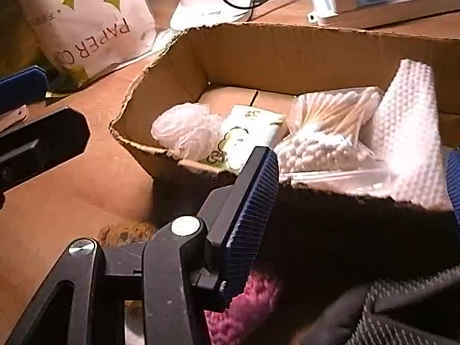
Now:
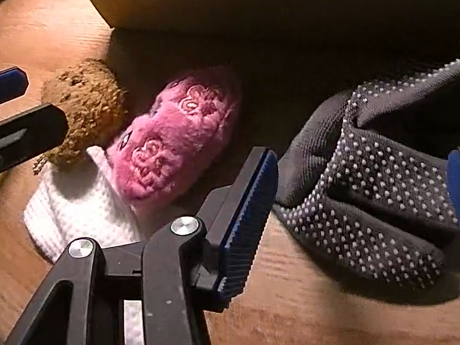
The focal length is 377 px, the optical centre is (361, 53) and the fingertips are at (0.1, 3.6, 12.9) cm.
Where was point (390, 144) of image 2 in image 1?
[396, 325]
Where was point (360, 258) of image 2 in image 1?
out of view
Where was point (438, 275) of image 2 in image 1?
out of view
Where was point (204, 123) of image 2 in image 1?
[258, 300]
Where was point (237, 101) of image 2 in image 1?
[281, 282]
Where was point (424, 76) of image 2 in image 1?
[423, 282]
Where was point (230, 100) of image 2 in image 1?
[276, 283]
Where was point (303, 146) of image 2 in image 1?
[334, 321]
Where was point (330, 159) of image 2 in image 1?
[354, 332]
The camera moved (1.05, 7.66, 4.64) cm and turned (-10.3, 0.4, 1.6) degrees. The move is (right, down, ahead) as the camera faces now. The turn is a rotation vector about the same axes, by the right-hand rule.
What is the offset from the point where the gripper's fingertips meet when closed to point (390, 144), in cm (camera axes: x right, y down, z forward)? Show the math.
In image 1: (396, 325)
Lens distortion: too large to triangulate
Depth by eye ≈ 13.0 cm
Right of the camera = (x - centre x) · depth / focal length = (390 - 361) · 13.0 / 377 = 1.0 cm
Down from the camera = (y - centre y) · depth / focal length = (144 - 53) · 13.0 / 377 = 3.1 cm
Offset = (right, down, depth) - fingertips = (1.0, 3.1, 13.0) - (0.1, 3.6, 12.9) = (0.9, -0.5, 0.1) cm
Would the fingertips close on that exact spot? yes
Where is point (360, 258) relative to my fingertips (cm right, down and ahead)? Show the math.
In image 1: out of view, so can't triangulate
Depth by eye ≈ 11.8 cm
Right of the camera ≈ 0.0 cm
Down from the camera ≈ 7.2 cm
Offset = (right, down, depth) - fingertips = (0.0, 7.2, 11.8) - (0.1, 3.6, 12.9) = (-0.1, 3.6, -1.1) cm
Would the fingertips close on that exact spot? no
